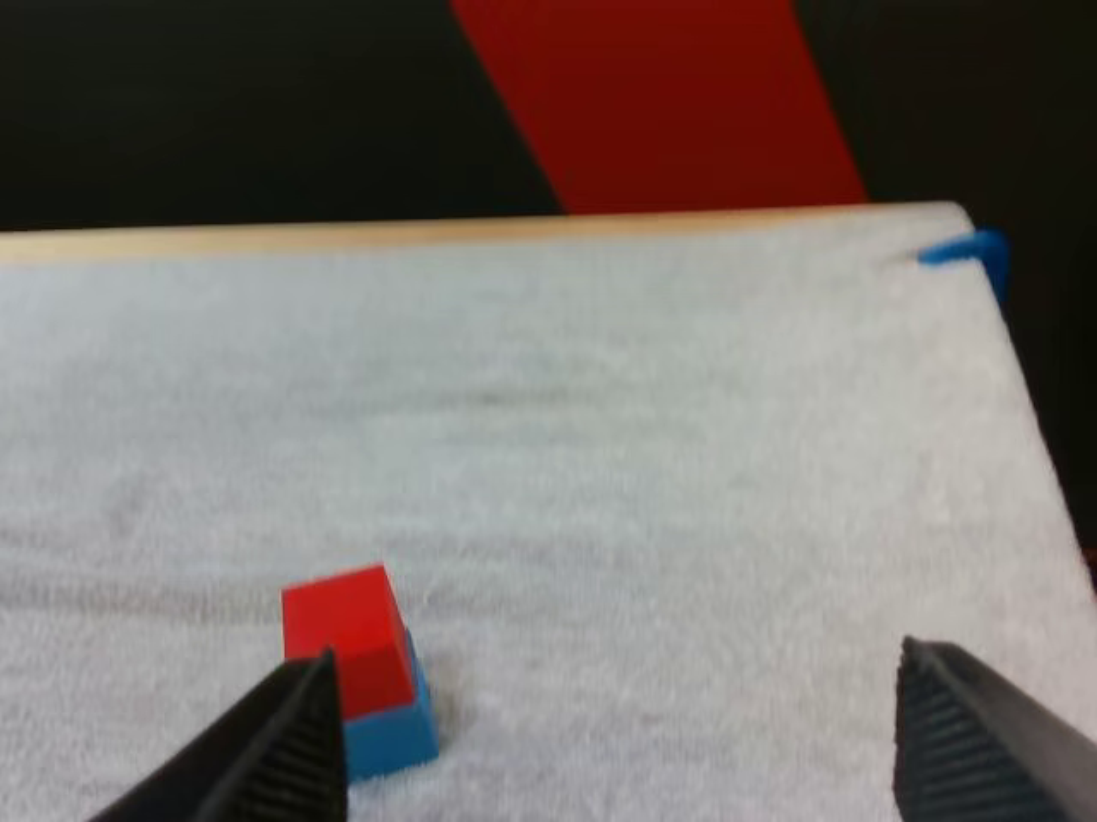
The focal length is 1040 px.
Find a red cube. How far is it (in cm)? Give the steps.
Pixel: (345, 612)
Edges: (327, 578), (363, 712)
Span in the image = √((363 − 327)² + (712 − 578)²) = 139 px
Actual span ≈ 5.0 cm
Distance from the camera = focal length × actual span / span in the image = 1040 × 5.0 / 139 = 37.4 cm
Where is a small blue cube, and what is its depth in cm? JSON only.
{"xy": [389, 740], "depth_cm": 40.0}
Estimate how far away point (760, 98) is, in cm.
94.7
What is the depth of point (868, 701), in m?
0.42
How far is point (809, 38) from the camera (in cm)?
90.6
